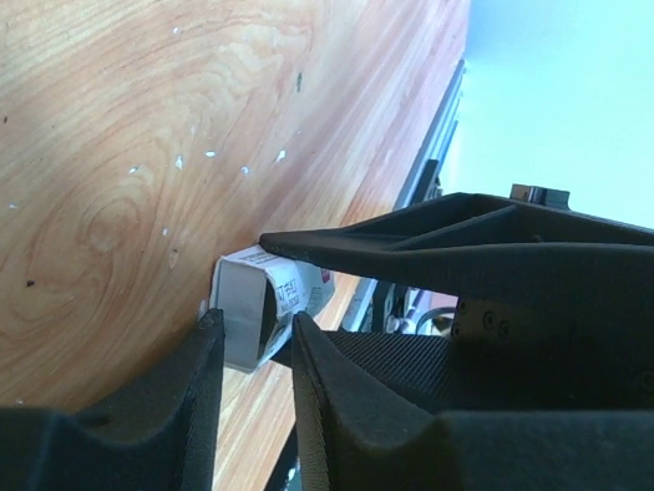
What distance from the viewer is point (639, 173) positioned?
69.2 centimetres

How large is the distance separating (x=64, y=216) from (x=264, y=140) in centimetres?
8.3

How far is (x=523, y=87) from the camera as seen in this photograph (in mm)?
677

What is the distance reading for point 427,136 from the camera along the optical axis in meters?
0.498

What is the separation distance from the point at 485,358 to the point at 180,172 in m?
0.122

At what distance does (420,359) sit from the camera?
17.6cm

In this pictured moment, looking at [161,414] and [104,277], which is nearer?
[161,414]

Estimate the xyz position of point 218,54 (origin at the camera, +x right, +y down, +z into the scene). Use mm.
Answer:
(-26, -46, 128)

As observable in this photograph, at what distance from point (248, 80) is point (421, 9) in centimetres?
24.5

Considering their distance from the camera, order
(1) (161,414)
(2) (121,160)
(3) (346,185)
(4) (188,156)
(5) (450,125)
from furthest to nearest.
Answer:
(5) (450,125) > (3) (346,185) > (4) (188,156) > (2) (121,160) > (1) (161,414)

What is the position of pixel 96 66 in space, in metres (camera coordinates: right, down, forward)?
(-0.040, -0.031, 0.090)

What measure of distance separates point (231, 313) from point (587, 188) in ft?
2.231

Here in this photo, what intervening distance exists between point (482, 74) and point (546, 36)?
0.255 feet

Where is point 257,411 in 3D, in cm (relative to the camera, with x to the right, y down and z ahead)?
(-2.7, 6.4, 20.3)

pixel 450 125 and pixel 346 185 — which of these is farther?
pixel 450 125

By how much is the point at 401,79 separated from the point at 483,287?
0.734 ft

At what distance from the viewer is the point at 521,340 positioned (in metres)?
0.177

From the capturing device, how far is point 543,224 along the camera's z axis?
168mm

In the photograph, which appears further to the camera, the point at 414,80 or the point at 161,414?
the point at 414,80

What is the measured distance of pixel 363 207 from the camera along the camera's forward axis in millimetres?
301

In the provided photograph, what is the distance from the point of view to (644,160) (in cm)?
67.9

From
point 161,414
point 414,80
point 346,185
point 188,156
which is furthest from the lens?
point 414,80

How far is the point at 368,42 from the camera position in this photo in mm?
249
